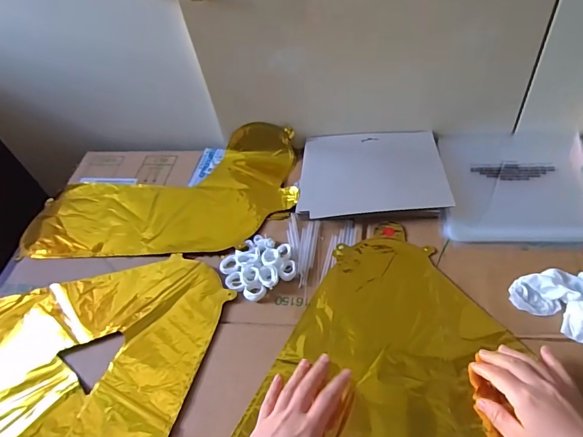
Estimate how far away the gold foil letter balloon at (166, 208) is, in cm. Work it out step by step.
Edges: (20, 254), (295, 160)
Physical size ≈ 42.9 cm
Size in the image = √((295 − 20)² + (254 − 160)²) = 291 px
Focal length ≈ 420 px
Distance = focal length × physical size / size in the image = 420 × 42.9 / 291 = 61.9 cm
